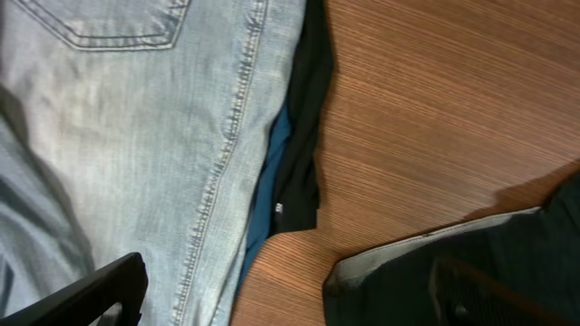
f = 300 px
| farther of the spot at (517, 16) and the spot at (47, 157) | the spot at (517, 16) |
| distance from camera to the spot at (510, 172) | 26.7 cm |
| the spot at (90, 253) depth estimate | 24.0 cm |
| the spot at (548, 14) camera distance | 25.2 cm |
